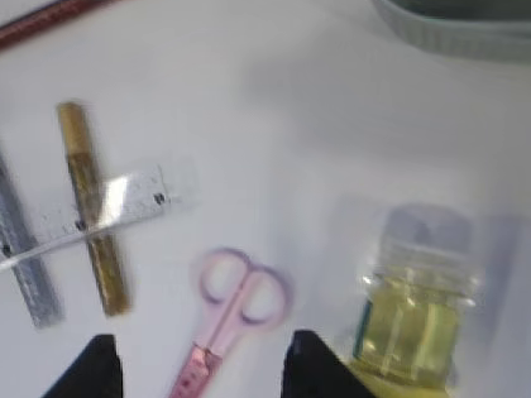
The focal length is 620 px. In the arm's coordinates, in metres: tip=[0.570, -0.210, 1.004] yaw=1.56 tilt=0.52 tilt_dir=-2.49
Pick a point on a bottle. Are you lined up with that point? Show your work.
Bottle: at (420, 284)
Where the gripper would land: (326, 258)
Error right in the picture ≈ 0.045 m
Error up in the picture ≈ -0.007 m
Picture right, in the arm's axes = (cos(yaw), sin(yaw)) = (cos(1.56), sin(1.56)) = (0.011, 1.000)
Picture up, in the arm's axes = (-sin(yaw), cos(yaw)) = (-1.000, 0.011)
Move = error right × picture right + error up × picture up = 0.045 × (0.011, 1.000) + (-0.007) × (-1.000, 0.011) = (0.007, 0.045) m
Goal = tip + move = (0.570, -0.210) + (0.007, 0.045) = (0.577, -0.165) m
Distance to move = √(0.007² + 0.045²) = 0.046 m
Lined up (within 0.02 m)? 0.046 ≥ 0.02, so no
